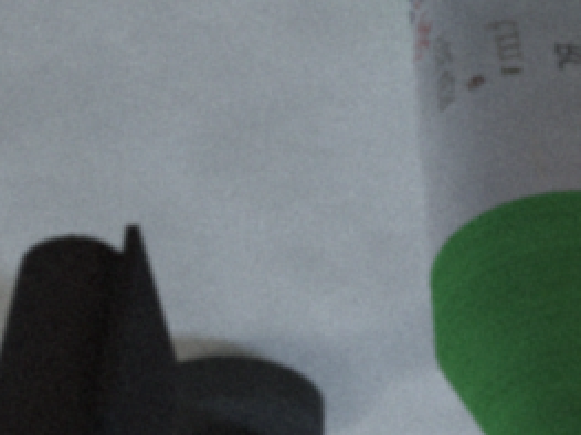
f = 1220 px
<question>Can you tell me which is farther away, the bottle at (546, 235) or the spot at (429, 316)?</question>
<answer>The spot at (429, 316), it's more distant.</answer>
<question>Find the real distance, not the image one, between the bottle at (546, 235) and the spot at (429, 316). Answer in m.</question>
<answer>roughly 0.261 metres</answer>
<question>Let me know the depth of the spot at (235, 166). Answer in m.</question>
<answer>The spot at (235, 166) sits about 0.458 metres away.</answer>
<question>What's the camera's distance to the spot at (358, 301) (m)?</question>
<answer>It's roughly 0.523 metres from the lens.</answer>
